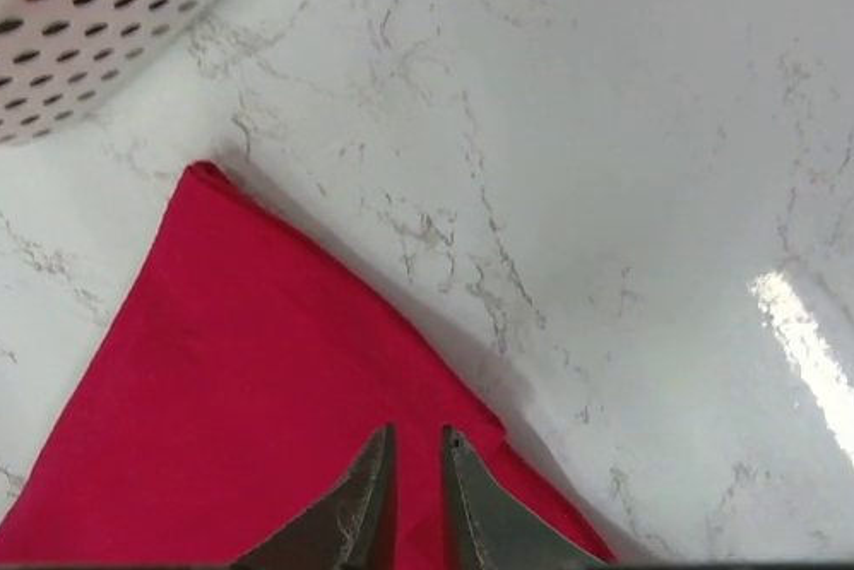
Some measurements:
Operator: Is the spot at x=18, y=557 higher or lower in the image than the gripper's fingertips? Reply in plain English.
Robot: The spot at x=18, y=557 is lower in the image.
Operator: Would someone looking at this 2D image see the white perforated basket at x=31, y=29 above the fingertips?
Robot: Yes.
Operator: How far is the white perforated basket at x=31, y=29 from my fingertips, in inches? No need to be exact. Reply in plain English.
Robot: Distance from the fingertips to the white perforated basket at x=31, y=29: 5 inches.
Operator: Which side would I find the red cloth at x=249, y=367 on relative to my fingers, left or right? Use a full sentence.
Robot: In the photo, the red cloth at x=249, y=367 is found to the left of the gripper.
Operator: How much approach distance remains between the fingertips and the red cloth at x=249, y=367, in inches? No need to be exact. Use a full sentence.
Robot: The fingertips would draw level with the red cloth at x=249, y=367 after a forward move of 2 inches.
